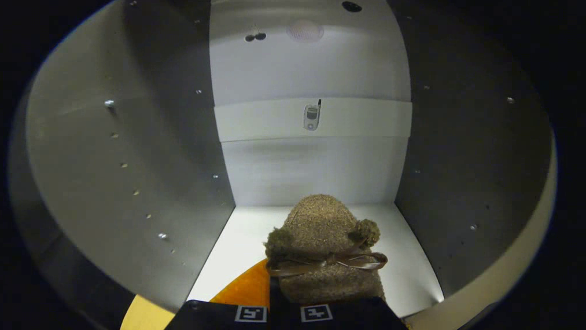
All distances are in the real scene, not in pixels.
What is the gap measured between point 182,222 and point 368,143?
0.304 m

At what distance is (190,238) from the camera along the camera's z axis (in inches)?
7.88

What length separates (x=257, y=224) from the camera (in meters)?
0.305

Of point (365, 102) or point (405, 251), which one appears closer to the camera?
point (405, 251)

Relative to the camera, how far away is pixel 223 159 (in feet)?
1.051

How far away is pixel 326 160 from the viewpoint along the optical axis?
0.315 metres

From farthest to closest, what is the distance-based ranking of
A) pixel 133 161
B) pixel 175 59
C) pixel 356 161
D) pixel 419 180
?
pixel 356 161 → pixel 419 180 → pixel 175 59 → pixel 133 161

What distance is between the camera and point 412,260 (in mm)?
194

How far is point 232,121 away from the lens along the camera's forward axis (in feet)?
0.969

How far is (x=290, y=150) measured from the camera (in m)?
0.312

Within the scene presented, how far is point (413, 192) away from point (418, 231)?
0.076 m

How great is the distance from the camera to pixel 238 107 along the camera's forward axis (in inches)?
11.20

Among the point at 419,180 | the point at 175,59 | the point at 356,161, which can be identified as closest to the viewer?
the point at 175,59

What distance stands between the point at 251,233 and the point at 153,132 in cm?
22.4

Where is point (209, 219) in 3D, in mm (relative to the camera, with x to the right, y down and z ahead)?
(-127, 93, 256)

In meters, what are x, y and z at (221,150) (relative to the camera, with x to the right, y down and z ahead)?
(-0.124, -0.030, 0.316)

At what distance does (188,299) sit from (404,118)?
0.437 m

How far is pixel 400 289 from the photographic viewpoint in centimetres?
15.4

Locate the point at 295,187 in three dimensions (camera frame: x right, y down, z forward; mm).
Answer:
(4, 46, 342)

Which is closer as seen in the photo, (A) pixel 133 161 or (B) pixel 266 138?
(A) pixel 133 161

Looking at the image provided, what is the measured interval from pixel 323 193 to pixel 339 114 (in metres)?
0.163

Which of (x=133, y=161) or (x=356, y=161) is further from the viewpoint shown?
(x=356, y=161)

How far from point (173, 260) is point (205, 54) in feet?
1.135
